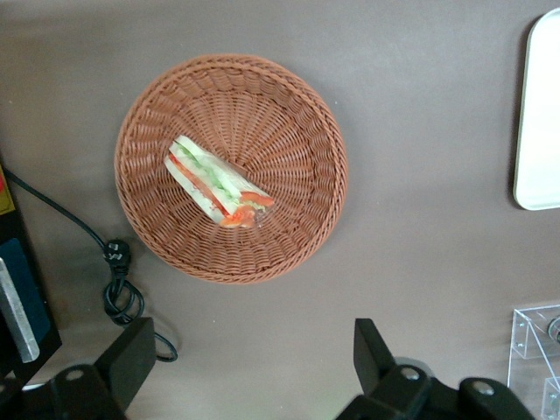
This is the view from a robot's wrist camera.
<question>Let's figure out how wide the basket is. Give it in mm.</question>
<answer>The estimated width of the basket is 288 mm.</answer>
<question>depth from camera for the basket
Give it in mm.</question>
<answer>Looking through the camera, the basket is about 423 mm away.</answer>
